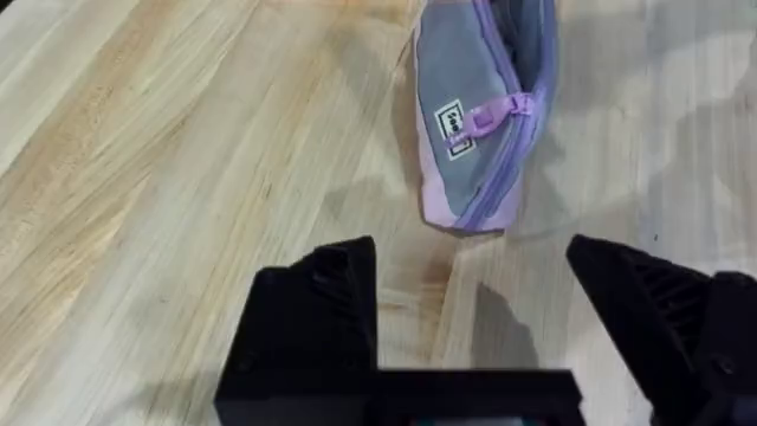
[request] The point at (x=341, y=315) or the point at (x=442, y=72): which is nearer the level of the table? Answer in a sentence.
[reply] It's the point at (x=442, y=72).
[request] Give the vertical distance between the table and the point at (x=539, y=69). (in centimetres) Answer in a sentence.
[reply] Its height is 10.1 centimeters.
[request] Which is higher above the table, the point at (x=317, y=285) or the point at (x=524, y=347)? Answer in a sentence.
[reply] It's the point at (x=317, y=285).
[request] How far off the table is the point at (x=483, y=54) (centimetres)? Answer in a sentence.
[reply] It's 8.4 centimeters up.
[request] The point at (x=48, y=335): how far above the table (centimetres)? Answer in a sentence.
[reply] Its height is 0.0 centimeters.
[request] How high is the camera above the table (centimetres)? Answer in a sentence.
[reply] The camera is at 29.3 centimeters.
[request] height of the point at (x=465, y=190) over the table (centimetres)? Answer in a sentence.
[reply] It's 4.5 centimeters up.
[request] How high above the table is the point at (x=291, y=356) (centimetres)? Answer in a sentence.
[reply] It's 20.1 centimeters up.
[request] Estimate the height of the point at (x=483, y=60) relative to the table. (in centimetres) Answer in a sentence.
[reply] It's 8.2 centimeters up.
